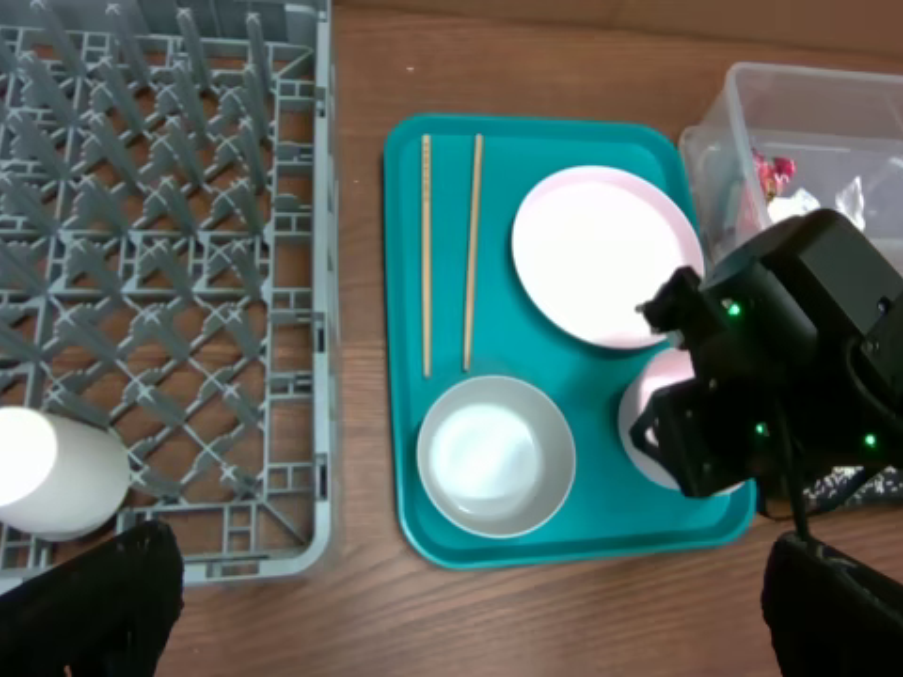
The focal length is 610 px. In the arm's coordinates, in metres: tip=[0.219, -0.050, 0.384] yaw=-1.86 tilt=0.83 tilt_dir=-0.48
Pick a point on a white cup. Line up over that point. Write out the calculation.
White cup: at (36, 472)
Spot straight below the gripper: (368, 565)
Offset right in the picture: about -0.188 m
Offset up in the picture: about 0.045 m
Picture right, in the arm's axes = (cos(yaw), sin(yaw)) = (cos(-1.86), sin(-1.86)) = (-0.285, -0.958)
Picture up, in the arm's axes = (-sin(yaw), cos(yaw)) = (0.958, -0.285)
Move = offset right * picture right + offset up * picture up = -0.188 * (-0.285, -0.958) + 0.045 * (0.958, -0.285) = (0.097, 0.167) m
Target = tip + move = (0.219, -0.050) + (0.097, 0.167) = (0.316, 0.117) m
Length of the move = sqrt(0.097^2 + 0.167^2) = 0.193 m
Lined up before moving (within 0.02 m)? 0.193 >= 0.02, so no
